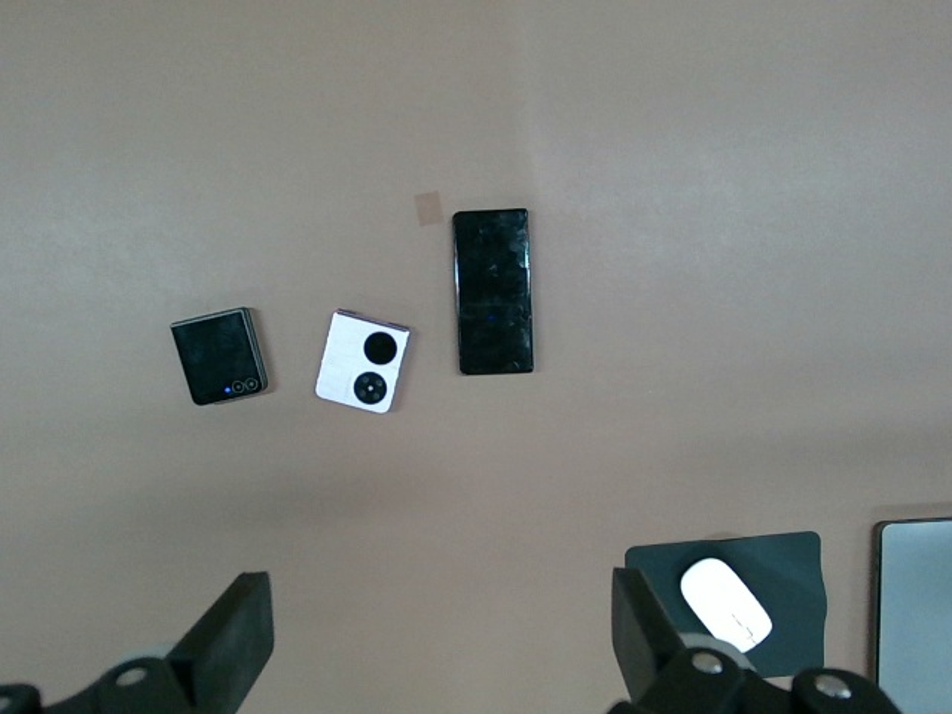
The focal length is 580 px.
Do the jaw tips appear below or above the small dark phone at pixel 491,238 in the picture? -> below
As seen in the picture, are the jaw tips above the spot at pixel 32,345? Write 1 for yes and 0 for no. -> 0
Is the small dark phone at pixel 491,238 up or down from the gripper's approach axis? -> up
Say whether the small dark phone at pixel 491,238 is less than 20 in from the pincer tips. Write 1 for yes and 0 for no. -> 1
